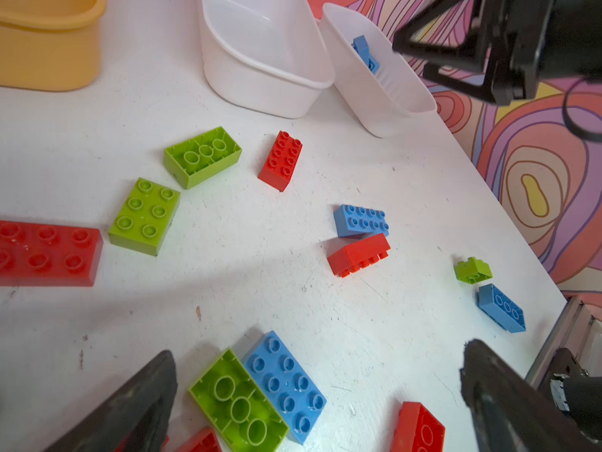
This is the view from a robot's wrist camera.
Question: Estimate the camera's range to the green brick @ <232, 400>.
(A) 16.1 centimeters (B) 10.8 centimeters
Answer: (A)

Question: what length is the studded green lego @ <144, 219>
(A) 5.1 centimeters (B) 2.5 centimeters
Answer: (A)

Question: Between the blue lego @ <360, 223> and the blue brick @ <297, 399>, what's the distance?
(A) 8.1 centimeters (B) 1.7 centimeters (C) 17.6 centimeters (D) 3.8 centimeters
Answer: (C)

